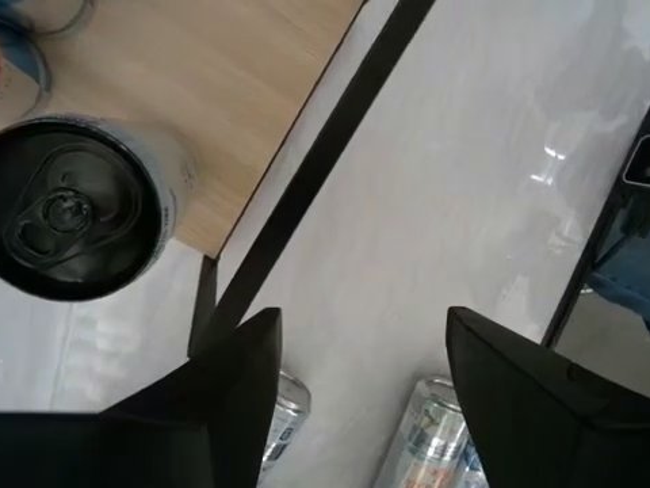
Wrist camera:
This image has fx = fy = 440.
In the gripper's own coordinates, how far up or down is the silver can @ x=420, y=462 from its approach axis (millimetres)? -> down: 254 millimetres
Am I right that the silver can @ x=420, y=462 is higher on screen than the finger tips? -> no
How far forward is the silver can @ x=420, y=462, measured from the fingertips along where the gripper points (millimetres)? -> 201 millimetres
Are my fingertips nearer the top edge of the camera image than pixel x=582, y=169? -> no
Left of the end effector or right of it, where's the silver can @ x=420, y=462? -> right
